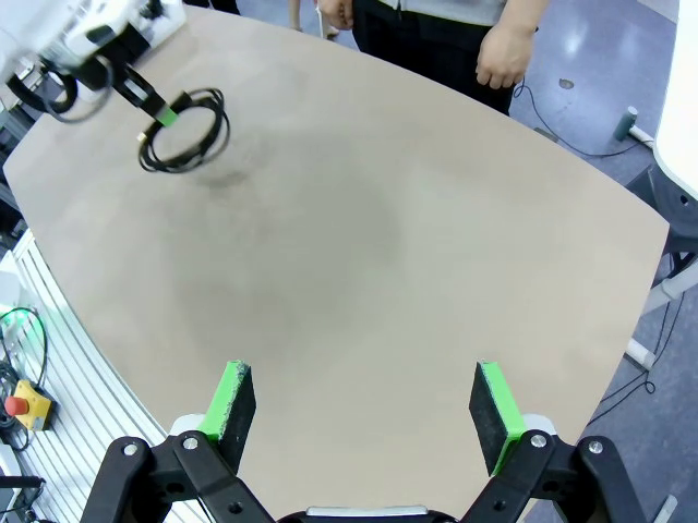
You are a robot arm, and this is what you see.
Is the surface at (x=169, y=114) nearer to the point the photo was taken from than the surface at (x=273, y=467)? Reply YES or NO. NO.
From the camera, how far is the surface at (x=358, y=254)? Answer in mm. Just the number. 455
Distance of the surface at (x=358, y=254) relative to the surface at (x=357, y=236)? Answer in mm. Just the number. 22
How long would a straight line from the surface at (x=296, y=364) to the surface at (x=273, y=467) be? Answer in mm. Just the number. 118
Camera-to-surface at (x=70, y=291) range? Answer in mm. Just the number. 503
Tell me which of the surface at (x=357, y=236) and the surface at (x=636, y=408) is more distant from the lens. surface at (x=636, y=408)
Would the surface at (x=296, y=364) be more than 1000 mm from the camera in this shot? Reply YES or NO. NO.
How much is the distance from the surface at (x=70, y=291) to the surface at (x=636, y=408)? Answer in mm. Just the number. 1586
